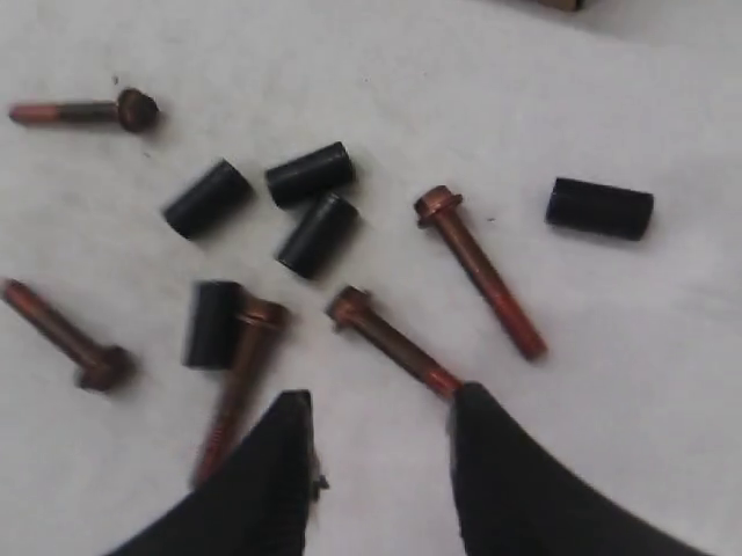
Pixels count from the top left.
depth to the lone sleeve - 0.19 m
